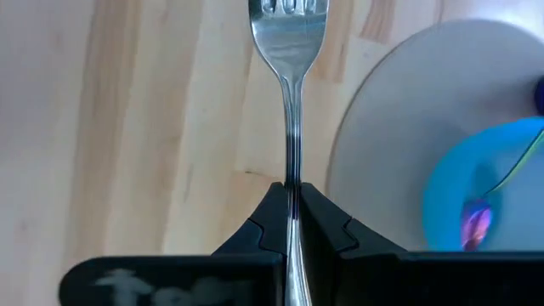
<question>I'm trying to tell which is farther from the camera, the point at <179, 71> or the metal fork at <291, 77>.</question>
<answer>the point at <179, 71></answer>
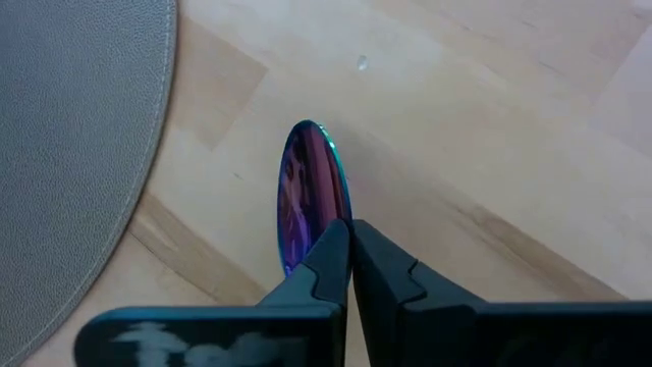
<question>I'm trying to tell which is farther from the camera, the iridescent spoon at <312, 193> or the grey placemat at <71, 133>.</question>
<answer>the grey placemat</answer>
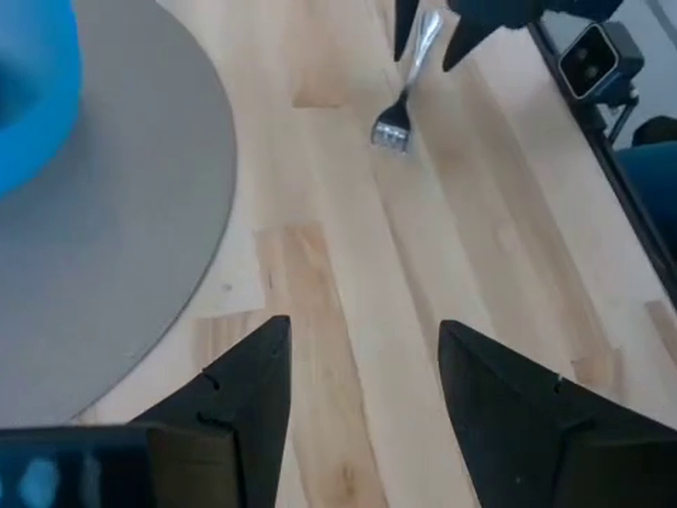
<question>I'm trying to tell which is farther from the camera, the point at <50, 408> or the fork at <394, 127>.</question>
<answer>the fork at <394, 127></answer>
